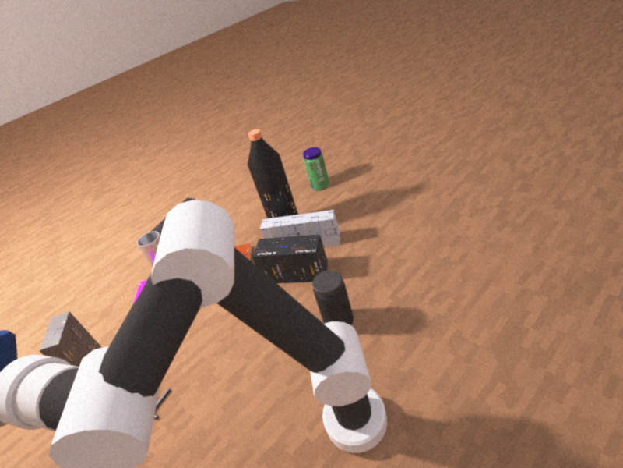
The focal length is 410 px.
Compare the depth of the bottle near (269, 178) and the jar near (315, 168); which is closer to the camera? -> the bottle
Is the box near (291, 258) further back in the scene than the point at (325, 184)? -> nope
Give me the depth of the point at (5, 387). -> around 43.3 centimeters
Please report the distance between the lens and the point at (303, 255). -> around 95.1 centimeters
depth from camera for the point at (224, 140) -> around 183.4 centimeters
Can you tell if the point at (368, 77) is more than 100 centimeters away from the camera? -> yep
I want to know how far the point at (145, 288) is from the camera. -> around 41.4 centimeters
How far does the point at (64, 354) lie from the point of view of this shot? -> around 78.3 centimeters
